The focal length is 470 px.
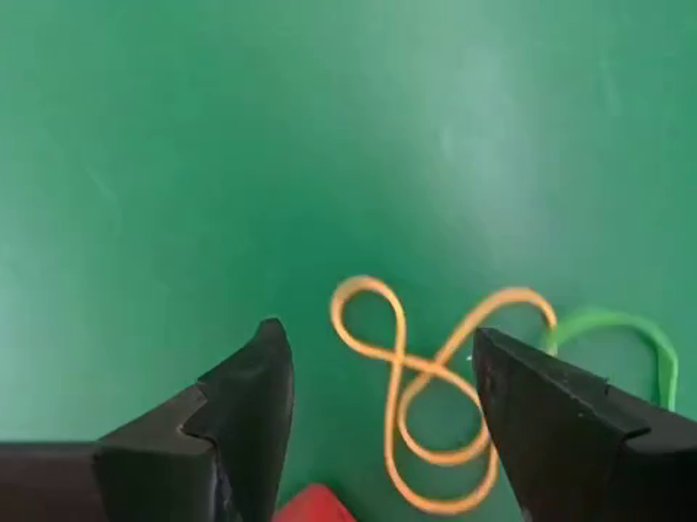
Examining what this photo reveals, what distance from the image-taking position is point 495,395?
9.4 centimetres

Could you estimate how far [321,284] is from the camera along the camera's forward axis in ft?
0.488

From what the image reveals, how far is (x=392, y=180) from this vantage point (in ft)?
0.475

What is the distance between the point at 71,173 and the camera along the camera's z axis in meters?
0.154

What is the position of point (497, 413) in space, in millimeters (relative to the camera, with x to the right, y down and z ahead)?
(30, 31, 94)

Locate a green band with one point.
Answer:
(613, 341)

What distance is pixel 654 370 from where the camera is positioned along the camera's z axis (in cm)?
14.1

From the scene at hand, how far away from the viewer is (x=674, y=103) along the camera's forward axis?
13.6 cm

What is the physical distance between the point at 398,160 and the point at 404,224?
20mm

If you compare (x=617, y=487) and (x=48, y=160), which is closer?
(x=617, y=487)

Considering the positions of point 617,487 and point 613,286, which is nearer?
point 617,487

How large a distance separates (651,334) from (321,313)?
98 millimetres

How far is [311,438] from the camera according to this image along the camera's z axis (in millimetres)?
152

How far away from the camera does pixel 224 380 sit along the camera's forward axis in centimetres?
7.4

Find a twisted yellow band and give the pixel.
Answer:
[431, 384]

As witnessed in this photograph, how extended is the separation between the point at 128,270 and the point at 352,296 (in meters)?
0.075

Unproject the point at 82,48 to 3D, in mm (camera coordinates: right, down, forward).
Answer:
(-87, -69, 151)

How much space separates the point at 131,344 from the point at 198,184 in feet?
0.190
